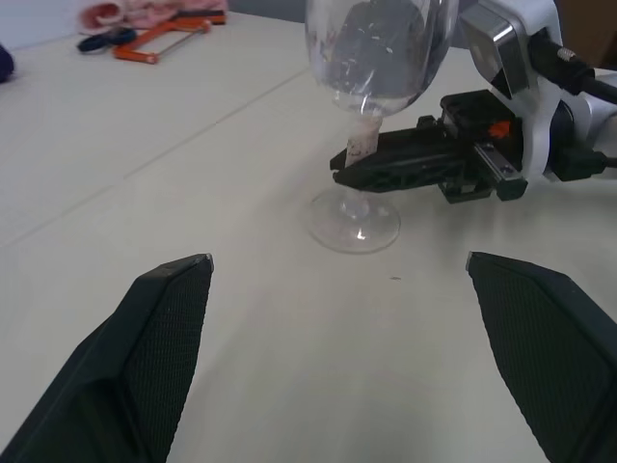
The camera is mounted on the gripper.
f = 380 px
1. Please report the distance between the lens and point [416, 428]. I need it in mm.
Point [416, 428] sits about 164 millimeters away.
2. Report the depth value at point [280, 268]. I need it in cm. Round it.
Somewhere near 23 centimeters.
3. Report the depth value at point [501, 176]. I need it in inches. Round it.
8 inches, roughly.
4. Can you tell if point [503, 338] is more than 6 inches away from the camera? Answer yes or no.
No
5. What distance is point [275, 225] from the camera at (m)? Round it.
Point [275, 225] sits about 0.26 meters away.
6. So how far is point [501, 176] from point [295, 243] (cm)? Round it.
The distance is about 13 centimeters.
